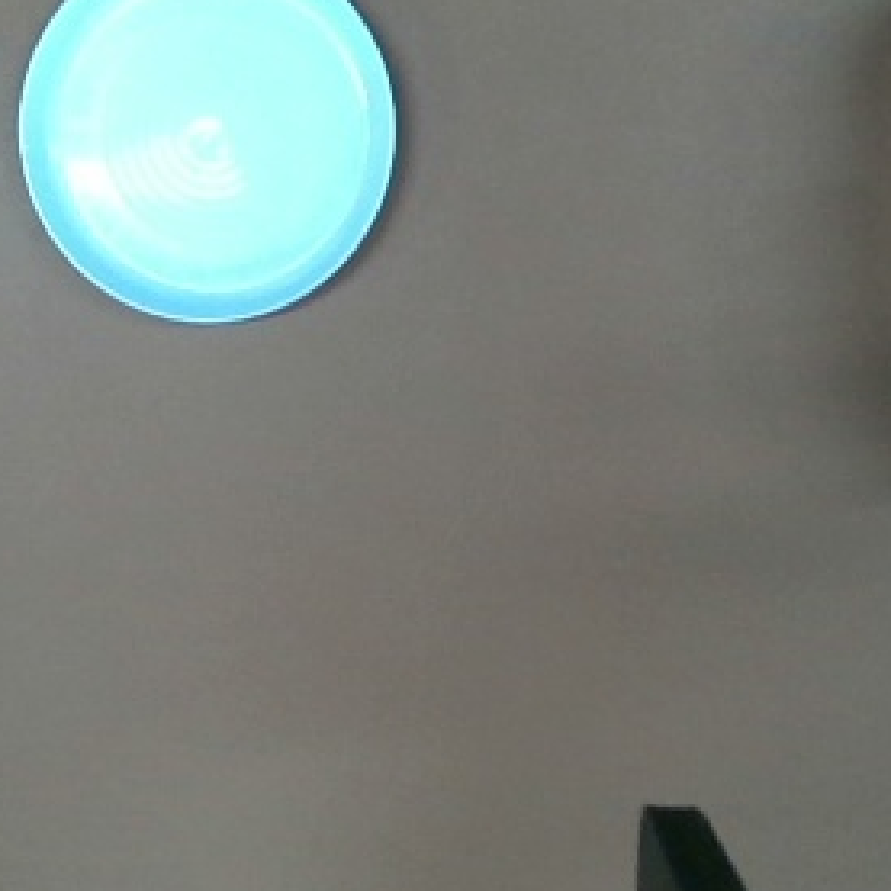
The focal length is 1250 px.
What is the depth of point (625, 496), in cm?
64.0
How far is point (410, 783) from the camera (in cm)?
66.6
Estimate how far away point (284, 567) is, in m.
0.654
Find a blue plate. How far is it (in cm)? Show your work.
Location: (204, 120)
Edge pixels: (20, 128), (394, 128)
Span in pixels = 394 - 20 = 374 px
Real span ~ 18.5 cm
Depth = focal length * real span / span in pixels = 1250 * 18.5 / 374 = 61.8 cm
